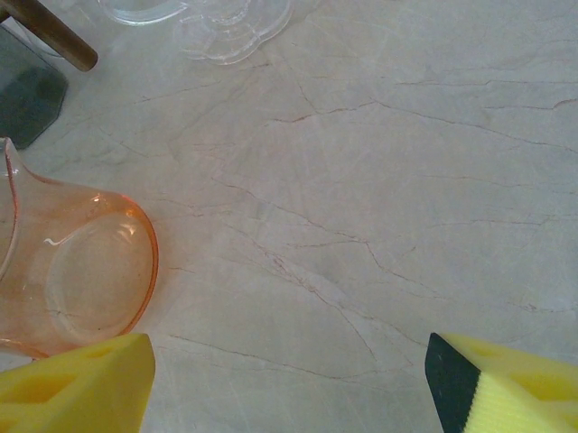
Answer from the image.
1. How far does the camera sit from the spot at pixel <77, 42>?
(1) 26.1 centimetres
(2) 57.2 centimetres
1
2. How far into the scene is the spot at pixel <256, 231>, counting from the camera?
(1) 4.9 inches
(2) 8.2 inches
2
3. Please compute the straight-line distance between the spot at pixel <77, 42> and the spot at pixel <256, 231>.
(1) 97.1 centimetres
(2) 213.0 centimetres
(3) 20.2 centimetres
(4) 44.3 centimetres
3
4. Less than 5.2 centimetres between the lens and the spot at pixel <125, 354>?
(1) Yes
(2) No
2
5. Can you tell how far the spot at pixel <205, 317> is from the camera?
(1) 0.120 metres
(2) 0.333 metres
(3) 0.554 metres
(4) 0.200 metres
4
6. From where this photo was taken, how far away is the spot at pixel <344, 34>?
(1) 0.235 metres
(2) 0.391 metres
1
